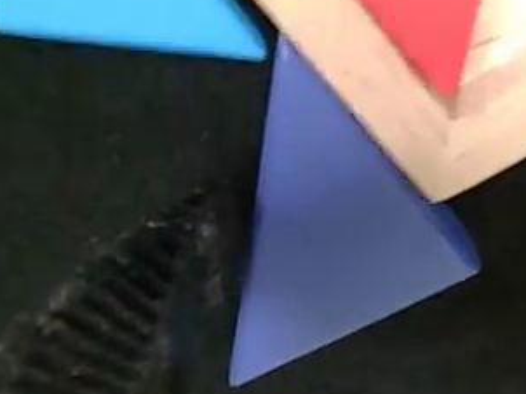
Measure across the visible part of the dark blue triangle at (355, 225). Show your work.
Physical span ~ 3.5 cm
Endpoints: (255, 211), (472, 243)
Span in pixels = sqrt((472 - 255)**2 + (243 - 211)**2) = 219 px
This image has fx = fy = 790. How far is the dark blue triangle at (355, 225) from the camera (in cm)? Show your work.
Depth = focal length * physical span / span in pixels = 790 * 3.5 / 219 = 12.6 cm
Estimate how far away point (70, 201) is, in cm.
12.8
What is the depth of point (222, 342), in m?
0.141
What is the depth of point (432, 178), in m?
0.113
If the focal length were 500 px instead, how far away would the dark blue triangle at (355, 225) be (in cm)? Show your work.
Depth = focal length * physical span / span in pixels = 500 * 3.5 / 219 = 8.0 cm
